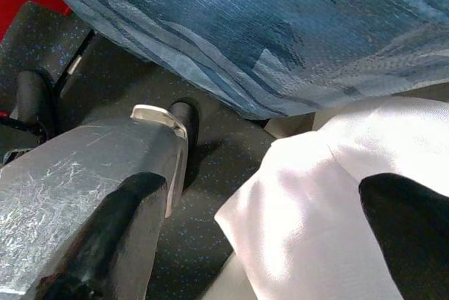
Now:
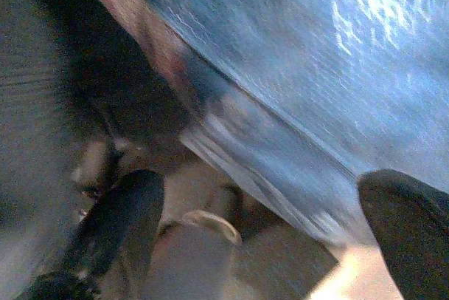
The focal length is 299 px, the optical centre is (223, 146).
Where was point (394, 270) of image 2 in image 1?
on the gripper
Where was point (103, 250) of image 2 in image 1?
on the gripper
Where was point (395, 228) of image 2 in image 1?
on the gripper
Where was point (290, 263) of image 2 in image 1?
[255, 164]
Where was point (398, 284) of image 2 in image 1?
on the gripper
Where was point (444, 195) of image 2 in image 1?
on the gripper
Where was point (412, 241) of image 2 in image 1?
on the gripper
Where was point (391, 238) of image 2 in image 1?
on the gripper
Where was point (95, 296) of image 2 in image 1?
on the gripper
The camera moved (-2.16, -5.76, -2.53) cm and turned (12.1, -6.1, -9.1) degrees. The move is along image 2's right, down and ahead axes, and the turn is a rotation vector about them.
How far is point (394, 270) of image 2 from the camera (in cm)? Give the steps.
In image 1: it moves with the camera, so can't triangulate
Depth by eye ≈ 8.6 cm
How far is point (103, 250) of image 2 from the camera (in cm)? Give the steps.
In image 1: it moves with the camera, so can't triangulate
Depth by eye ≈ 6.0 cm
